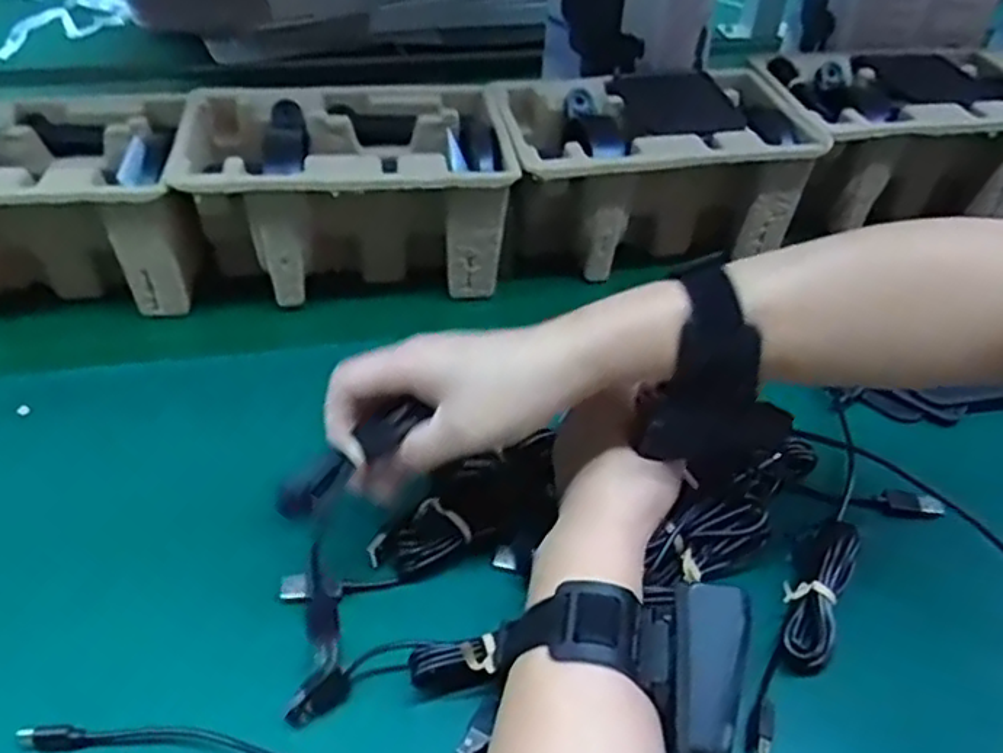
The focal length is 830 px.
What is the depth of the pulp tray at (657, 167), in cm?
65.9
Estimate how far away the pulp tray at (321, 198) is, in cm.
62.0
